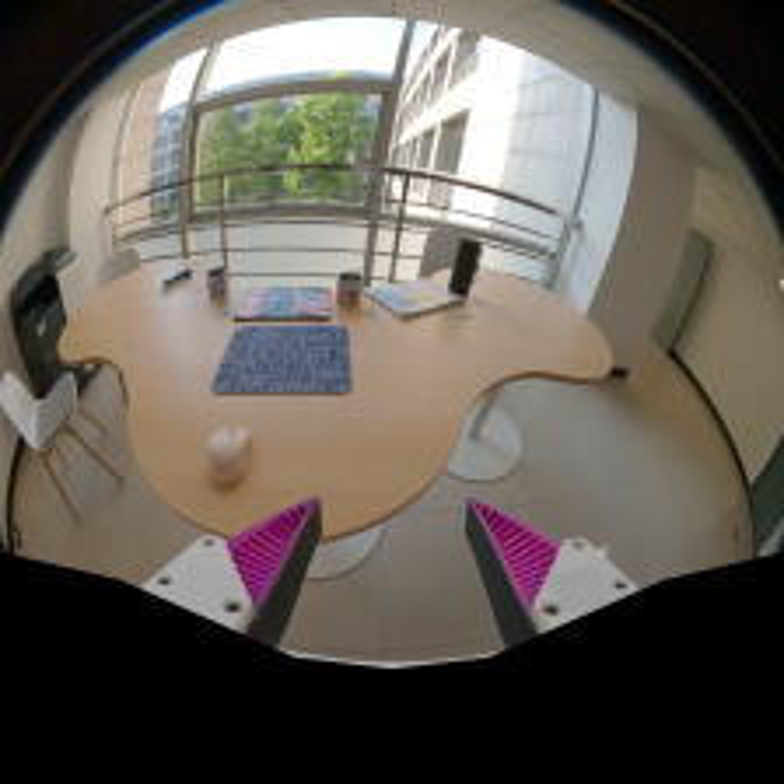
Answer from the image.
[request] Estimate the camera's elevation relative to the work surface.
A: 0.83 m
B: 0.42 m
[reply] B
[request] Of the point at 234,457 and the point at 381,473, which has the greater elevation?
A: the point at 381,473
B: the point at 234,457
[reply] B
